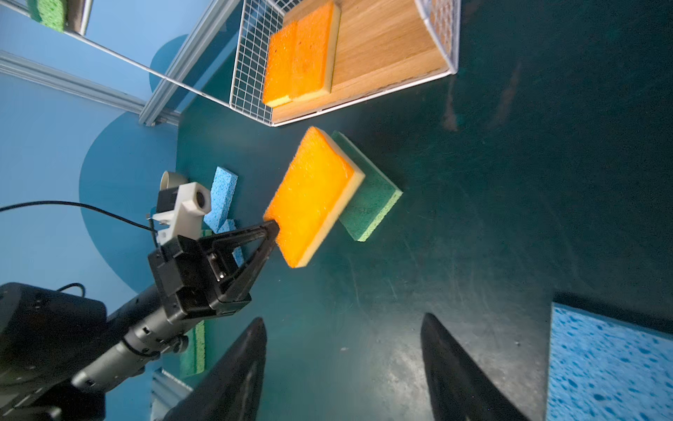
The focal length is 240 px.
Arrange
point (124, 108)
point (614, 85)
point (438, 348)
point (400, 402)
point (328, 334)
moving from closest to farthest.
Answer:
point (438, 348) < point (614, 85) < point (400, 402) < point (328, 334) < point (124, 108)

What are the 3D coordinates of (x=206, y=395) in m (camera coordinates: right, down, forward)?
(-0.034, 0.047, 0.061)

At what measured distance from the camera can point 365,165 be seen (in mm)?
265

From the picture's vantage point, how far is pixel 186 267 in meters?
0.208

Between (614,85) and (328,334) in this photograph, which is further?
(328,334)

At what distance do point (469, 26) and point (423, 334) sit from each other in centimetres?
26.3

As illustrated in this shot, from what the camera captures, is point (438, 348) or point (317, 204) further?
point (317, 204)

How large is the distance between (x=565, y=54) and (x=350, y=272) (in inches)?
10.48

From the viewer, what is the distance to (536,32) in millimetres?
195

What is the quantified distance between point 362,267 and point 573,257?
178mm

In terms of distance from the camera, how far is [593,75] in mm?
170

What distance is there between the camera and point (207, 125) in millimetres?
630

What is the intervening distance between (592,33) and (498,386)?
0.258 m

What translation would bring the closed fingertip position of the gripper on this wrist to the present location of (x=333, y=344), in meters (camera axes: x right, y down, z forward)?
(-0.005, 0.115, 0.191)

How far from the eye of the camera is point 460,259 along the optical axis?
0.690 ft

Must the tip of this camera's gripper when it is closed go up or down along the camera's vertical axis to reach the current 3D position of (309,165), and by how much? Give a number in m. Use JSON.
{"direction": "up", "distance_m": 0.080}

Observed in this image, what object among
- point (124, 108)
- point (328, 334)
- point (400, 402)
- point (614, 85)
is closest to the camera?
point (614, 85)

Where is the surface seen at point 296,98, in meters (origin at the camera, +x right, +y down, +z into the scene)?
(-0.059, -0.137, 0.349)

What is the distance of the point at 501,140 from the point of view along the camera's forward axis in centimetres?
20.2

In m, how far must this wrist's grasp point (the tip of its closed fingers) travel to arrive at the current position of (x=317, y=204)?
0.128

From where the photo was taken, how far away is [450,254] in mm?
216

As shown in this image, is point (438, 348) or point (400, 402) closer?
point (438, 348)

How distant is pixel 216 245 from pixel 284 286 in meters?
0.149

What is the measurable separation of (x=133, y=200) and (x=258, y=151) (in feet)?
1.716

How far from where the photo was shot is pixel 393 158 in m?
0.266

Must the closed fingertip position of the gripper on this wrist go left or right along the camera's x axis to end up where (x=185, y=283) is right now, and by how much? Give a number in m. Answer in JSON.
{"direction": "left", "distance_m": 0.127}

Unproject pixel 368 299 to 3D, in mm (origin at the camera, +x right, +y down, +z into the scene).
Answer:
(36, 105, 263)
